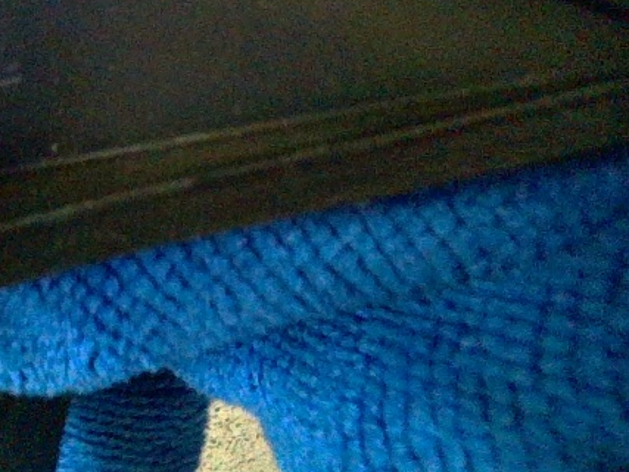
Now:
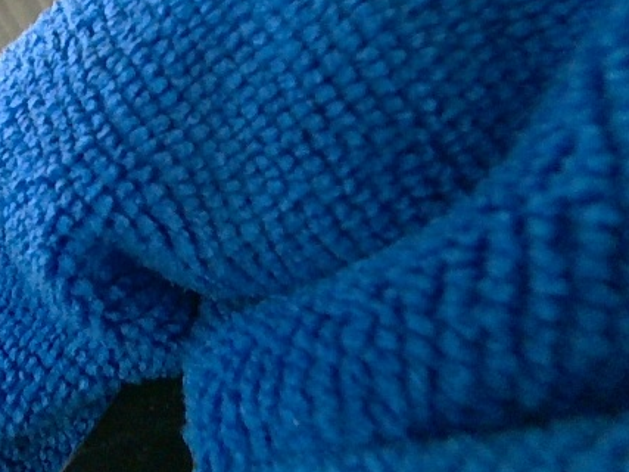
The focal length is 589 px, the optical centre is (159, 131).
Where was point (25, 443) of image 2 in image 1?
moved
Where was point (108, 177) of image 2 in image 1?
moved
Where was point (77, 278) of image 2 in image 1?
moved
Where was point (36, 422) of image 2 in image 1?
moved
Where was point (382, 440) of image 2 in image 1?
on the gripper
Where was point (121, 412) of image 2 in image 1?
on the gripper
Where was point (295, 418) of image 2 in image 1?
on the gripper
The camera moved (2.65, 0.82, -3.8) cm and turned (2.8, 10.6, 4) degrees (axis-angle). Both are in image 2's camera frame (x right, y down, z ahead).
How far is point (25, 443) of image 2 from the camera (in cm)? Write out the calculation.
Same point in image 1: it moved, so can't triangulate
Estimated depth ≈ 7.8 cm
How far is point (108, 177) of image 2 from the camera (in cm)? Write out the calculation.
Same point in image 1: it moved, so can't triangulate
Estimated depth ≈ 6.5 cm
